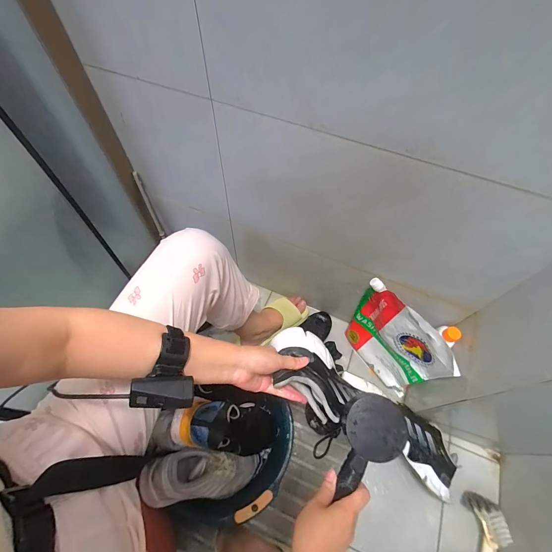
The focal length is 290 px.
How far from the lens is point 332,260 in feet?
2.231

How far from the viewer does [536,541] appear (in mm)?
584

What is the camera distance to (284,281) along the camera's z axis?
895 mm

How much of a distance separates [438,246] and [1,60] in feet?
2.917

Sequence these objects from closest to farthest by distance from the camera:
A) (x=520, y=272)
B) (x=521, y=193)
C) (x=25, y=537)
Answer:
(x=25, y=537), (x=521, y=193), (x=520, y=272)

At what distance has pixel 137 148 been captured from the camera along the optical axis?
67.5cm

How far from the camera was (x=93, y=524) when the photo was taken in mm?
309

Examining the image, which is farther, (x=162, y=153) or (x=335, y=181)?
(x=162, y=153)

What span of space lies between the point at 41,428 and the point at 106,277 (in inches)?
18.35

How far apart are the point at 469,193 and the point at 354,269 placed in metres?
0.288

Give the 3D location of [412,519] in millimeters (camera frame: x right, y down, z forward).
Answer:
(326, 580, 692)

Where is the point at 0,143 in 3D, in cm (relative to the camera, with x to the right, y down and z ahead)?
(-49.2, -23.7, 51.7)

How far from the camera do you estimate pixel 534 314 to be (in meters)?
0.455

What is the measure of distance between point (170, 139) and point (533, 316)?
74.6 centimetres

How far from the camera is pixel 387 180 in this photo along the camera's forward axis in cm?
46.0

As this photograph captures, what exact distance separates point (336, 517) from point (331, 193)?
491 millimetres

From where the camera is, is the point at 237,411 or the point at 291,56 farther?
the point at 237,411

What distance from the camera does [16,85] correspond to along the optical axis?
1.916 feet

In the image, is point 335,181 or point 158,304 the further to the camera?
point 335,181

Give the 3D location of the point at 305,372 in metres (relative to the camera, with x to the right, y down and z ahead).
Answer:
(0.048, 0.158, 0.475)

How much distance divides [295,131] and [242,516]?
726 millimetres

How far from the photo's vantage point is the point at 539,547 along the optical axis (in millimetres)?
574

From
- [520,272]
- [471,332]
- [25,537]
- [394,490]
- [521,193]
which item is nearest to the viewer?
[25,537]
